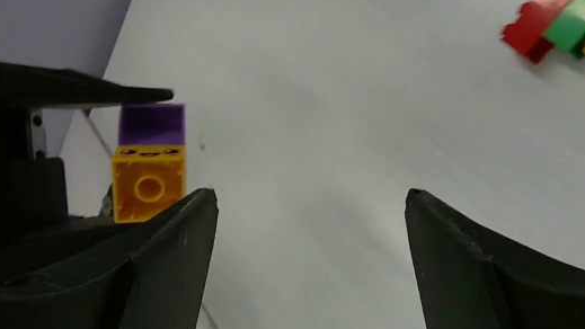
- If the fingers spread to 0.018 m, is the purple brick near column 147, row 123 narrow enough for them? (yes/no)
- No.
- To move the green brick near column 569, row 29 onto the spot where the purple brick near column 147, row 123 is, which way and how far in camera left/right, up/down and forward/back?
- Left by 0.232 m, then down by 0.055 m, then back by 0.036 m.
